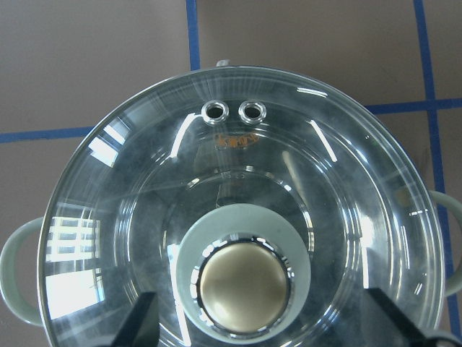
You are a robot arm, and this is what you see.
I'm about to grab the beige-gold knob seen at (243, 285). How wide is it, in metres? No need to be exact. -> 0.04
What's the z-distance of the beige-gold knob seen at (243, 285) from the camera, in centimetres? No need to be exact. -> 14
